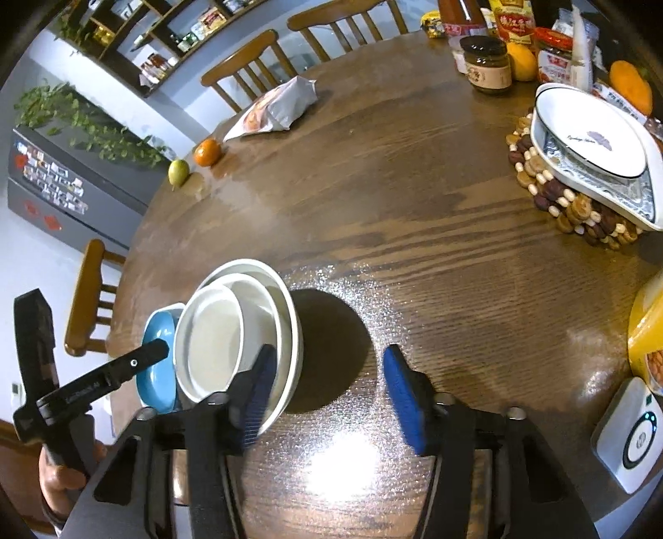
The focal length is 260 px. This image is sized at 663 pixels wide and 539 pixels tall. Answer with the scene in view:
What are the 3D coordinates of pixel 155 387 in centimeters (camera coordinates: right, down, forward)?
(-24.7, 14.7, 28.0)

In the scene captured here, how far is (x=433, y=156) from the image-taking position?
21.3cm

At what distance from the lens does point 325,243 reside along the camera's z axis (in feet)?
0.776

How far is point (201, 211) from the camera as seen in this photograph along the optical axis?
400mm

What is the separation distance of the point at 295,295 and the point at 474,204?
17.7cm

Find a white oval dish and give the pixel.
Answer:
[597,154]

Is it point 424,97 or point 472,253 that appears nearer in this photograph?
point 472,253

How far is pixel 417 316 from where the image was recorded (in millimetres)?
174

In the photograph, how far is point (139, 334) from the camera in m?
0.381

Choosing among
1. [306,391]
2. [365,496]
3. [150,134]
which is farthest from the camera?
[150,134]

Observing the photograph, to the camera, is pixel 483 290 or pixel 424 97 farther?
pixel 424 97

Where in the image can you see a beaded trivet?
(539, 183)

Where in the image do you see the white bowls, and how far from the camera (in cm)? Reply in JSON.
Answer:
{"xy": [216, 344], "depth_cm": 18.7}

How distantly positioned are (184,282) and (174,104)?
4.813ft

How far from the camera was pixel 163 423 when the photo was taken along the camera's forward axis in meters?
0.065

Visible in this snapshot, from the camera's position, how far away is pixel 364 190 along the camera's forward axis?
23.7 cm

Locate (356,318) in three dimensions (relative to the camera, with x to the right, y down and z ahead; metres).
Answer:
(0.021, 0.027, 0.196)

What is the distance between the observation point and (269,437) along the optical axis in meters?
0.192

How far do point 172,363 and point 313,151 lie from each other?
1.110 feet

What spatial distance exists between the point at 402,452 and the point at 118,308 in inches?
28.39
